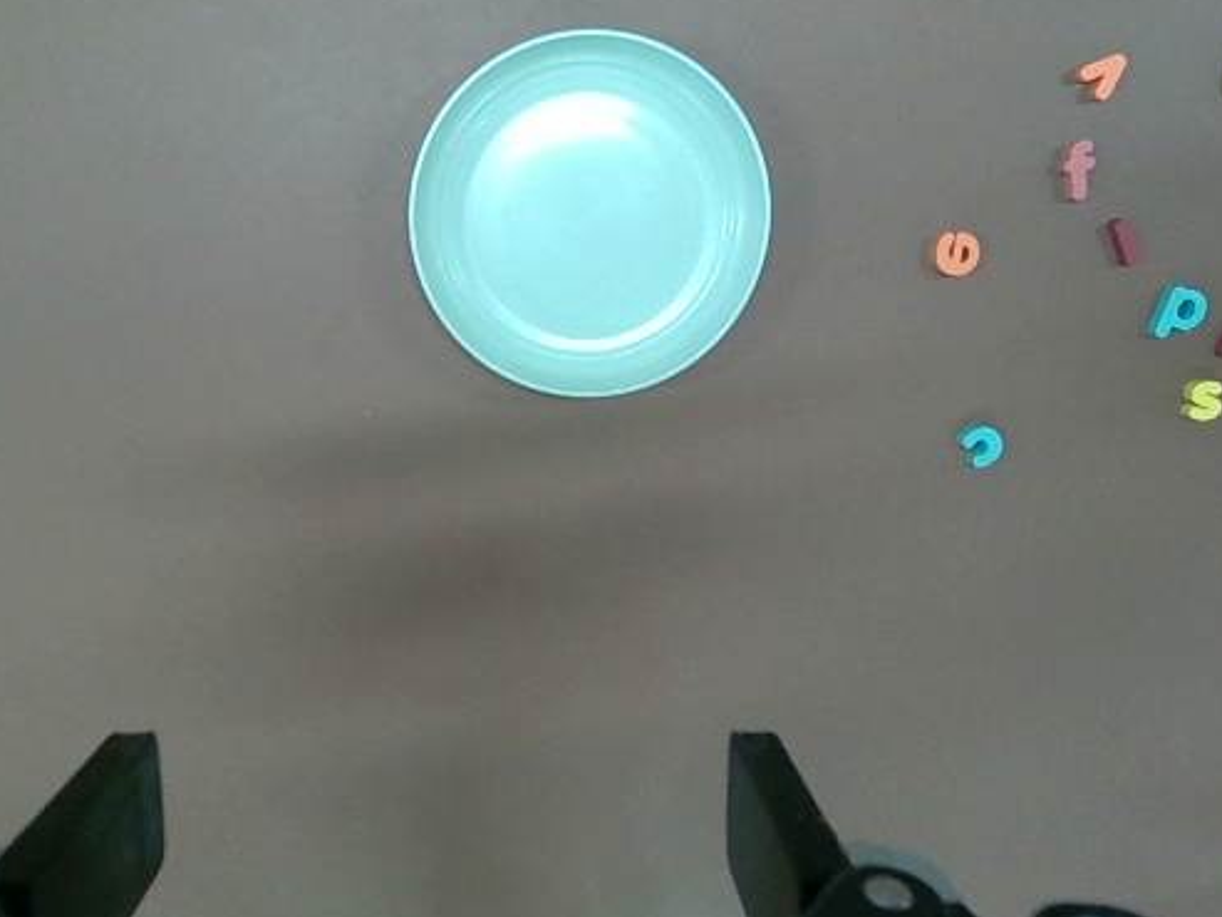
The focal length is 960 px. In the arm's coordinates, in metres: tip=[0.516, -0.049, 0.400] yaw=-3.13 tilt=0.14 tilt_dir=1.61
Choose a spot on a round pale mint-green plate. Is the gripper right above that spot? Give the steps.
Round pale mint-green plate: pixel (591, 182)
Going straight down, the gripper lands at: (487, 347)
Gap right in the picture: about 0.060 m
Gap up in the picture: about 0.089 m
Picture right, in the arm's axes = (cos(yaw), sin(yaw)) = (cos(-3.13), sin(-3.13)) = (-1.000, -0.012)
Picture up, in the arm's axes = (-sin(yaw), cos(yaw)) = (0.012, -1.000)
Move = gap right * picture right + gap up * picture up = 0.060 * (-1.000, -0.012) + 0.089 * (0.012, -1.000) = (-0.059, -0.090) m
New position = tip + move = (0.516, -0.049) + (-0.059, -0.090) = (0.457, -0.139) m
Distance to move = sqrt((-0.059)^2 + (-0.090)^2) = 0.108 m
Lined up (within 0.02 m)? 0.108 >= 0.02, so no
